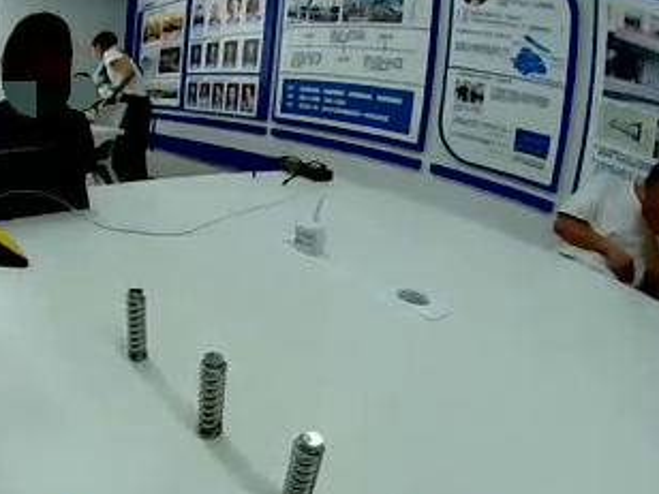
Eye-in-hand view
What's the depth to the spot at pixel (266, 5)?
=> Maybe 2.88 m.
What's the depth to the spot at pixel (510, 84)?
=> Maybe 1.97 m.
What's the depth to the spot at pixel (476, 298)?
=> Maybe 0.57 m.
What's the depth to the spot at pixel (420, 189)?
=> Maybe 2.42 m.
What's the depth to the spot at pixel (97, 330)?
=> Maybe 0.34 m.
